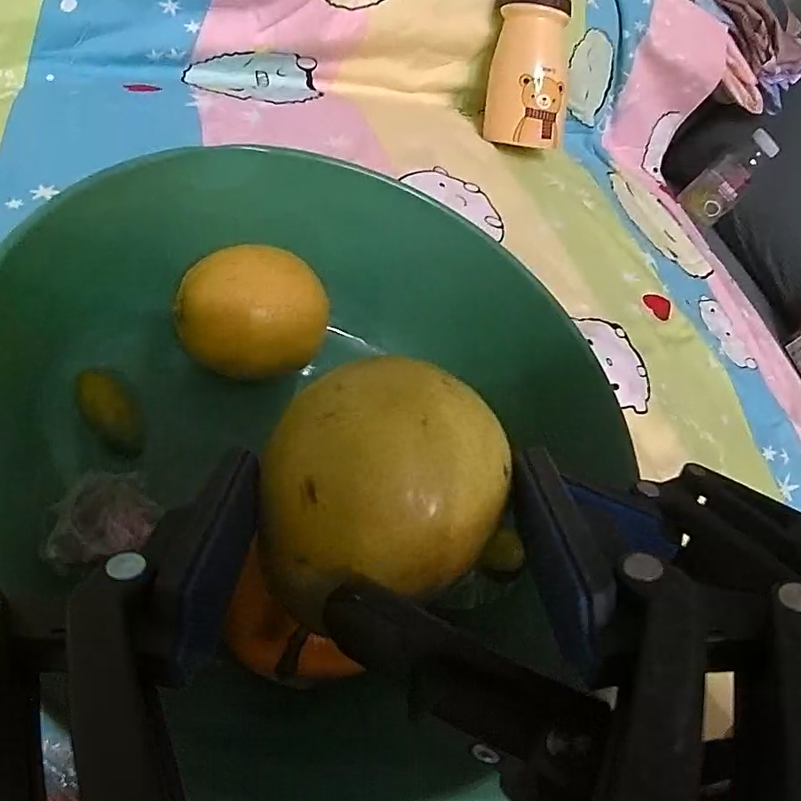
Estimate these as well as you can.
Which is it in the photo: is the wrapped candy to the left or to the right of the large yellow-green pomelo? left
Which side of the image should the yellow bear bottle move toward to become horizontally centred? left
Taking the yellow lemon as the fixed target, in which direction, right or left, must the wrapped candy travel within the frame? right
